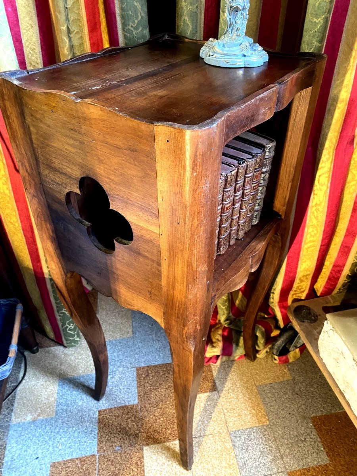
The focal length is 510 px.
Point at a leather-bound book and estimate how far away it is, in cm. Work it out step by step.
Pixel: (238, 190)
Edges: (233, 244), (237, 150)
Apparent size = sqrt((237 - 233)^2 + (244 - 150)^2) = 94 px
Real size ≈ 16.5 cm
Depth = focal length * real size / apparent size = 510 * 16.5 / 94 = 89.5 cm
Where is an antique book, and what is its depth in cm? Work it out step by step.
Pixel: (246, 182)
Edges: (242, 237), (245, 144)
Apparent size = sqrt((245 - 242)^2 + (237 - 144)^2) = 93 px
Real size ≈ 17.0 cm
Depth = focal length * real size / apparent size = 510 * 17.0 / 93 = 93.2 cm
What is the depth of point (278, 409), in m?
1.26
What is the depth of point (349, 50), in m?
0.97
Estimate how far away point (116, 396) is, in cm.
129.4
